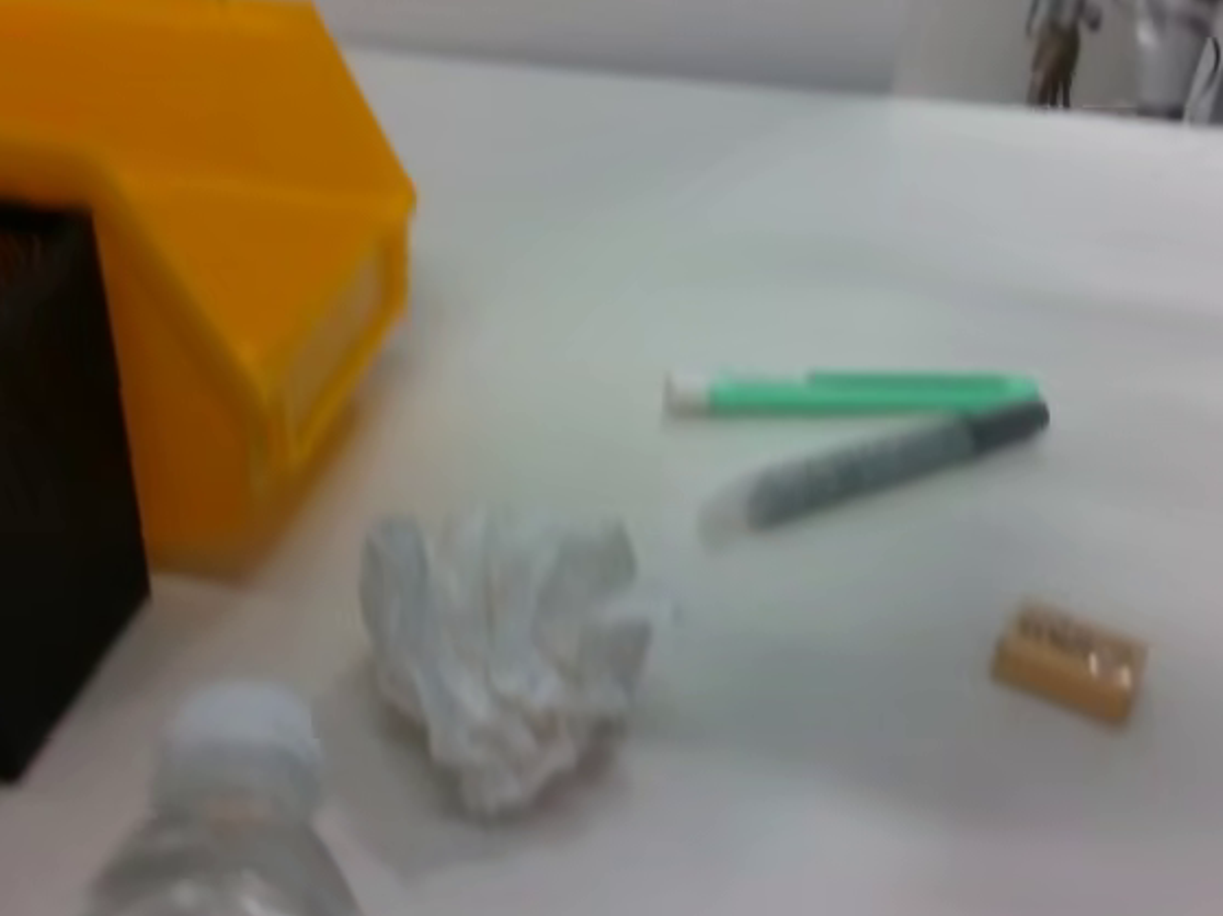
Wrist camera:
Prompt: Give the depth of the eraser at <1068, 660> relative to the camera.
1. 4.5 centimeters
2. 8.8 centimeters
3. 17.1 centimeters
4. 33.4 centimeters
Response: 4

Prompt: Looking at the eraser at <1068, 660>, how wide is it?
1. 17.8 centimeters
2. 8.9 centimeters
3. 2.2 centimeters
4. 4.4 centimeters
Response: 3

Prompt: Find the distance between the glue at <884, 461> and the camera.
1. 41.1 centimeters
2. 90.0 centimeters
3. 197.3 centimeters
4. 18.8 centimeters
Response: 1

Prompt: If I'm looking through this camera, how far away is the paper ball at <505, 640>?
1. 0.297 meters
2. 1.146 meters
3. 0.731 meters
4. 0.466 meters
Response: 1

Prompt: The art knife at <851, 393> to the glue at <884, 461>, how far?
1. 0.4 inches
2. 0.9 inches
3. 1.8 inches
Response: 3

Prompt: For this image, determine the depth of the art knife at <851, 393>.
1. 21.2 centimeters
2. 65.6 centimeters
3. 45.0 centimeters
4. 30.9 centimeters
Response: 3

